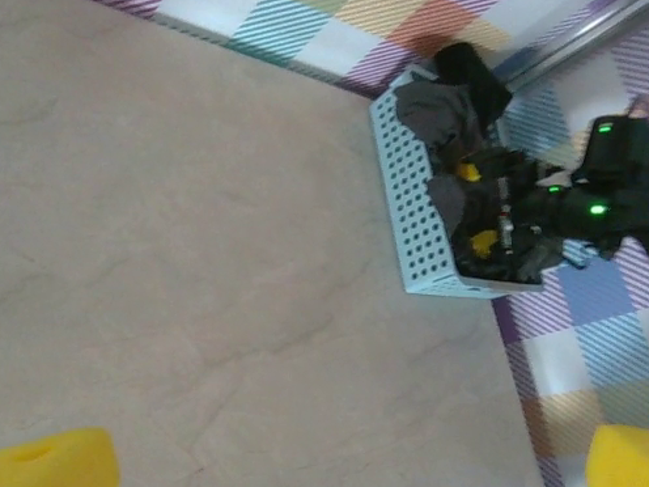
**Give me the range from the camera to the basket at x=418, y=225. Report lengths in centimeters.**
61.0

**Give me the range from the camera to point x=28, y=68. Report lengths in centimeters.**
42.1

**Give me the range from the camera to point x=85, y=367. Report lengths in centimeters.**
36.6

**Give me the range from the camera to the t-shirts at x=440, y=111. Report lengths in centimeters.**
60.1

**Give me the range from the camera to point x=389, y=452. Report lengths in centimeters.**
51.6

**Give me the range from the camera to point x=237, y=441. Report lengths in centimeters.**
41.7

